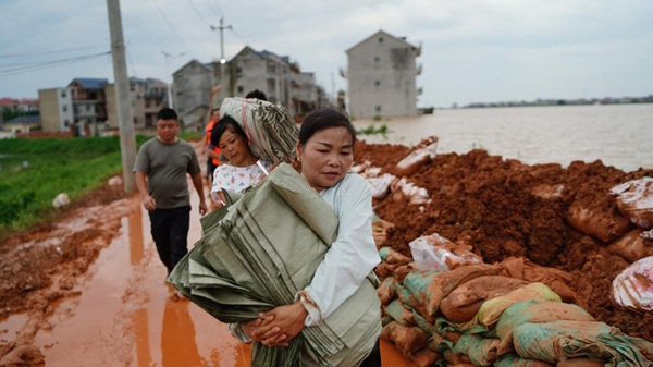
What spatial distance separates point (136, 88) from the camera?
200ft

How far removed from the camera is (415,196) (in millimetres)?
5727

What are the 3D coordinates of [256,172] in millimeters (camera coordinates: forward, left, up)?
(3029, 390, 60)

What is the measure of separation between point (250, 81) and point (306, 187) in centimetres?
5109

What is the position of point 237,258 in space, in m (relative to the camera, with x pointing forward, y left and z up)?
(1.68, 0.27, -0.23)

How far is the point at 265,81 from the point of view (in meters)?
51.4

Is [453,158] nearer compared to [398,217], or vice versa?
[398,217]

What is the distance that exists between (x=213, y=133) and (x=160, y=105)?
197 feet

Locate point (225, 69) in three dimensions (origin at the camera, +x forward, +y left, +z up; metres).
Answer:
(51.38, 9.48, 10.76)

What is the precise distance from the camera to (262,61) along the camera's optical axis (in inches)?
2014

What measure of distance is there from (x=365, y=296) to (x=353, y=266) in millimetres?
172

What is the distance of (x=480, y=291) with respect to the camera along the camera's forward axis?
318cm

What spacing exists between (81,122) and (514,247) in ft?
223

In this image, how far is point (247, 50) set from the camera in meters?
51.4

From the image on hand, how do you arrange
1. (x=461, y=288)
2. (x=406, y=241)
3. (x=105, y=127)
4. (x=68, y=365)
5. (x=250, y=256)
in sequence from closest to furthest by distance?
(x=250, y=256)
(x=461, y=288)
(x=68, y=365)
(x=406, y=241)
(x=105, y=127)

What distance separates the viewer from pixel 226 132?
9.78ft

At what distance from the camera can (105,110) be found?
66.6 m

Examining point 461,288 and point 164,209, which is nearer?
point 461,288

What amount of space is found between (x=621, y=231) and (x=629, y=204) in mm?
195

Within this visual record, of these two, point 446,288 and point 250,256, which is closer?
point 250,256

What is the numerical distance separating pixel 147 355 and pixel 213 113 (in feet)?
15.4

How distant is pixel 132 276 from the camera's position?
240 inches

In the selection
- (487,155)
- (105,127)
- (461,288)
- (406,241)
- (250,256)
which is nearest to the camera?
(250,256)
